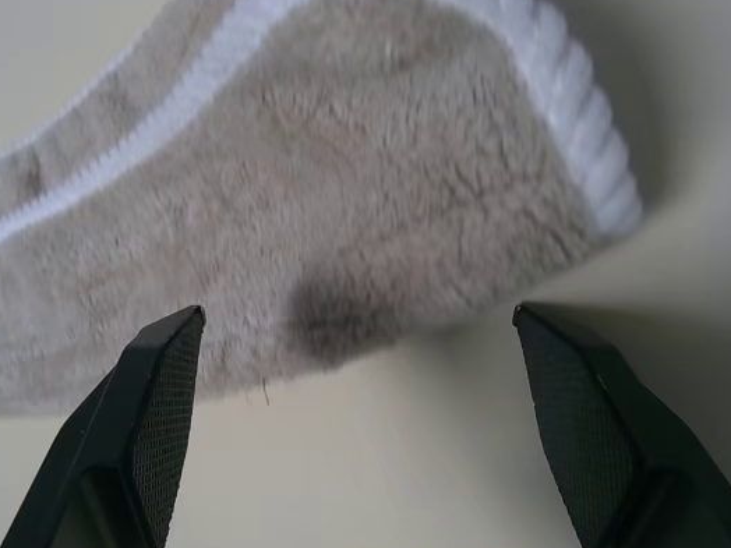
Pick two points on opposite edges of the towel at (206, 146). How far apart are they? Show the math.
Real size ~ 13.3 cm
Edge pixels: (160, 17), (288, 377)
Size in the image = sqrt((288 - 160)**2 + (377 - 17)**2) = 382 px
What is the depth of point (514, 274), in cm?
13.4
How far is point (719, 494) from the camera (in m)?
0.071
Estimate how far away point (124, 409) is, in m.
0.088
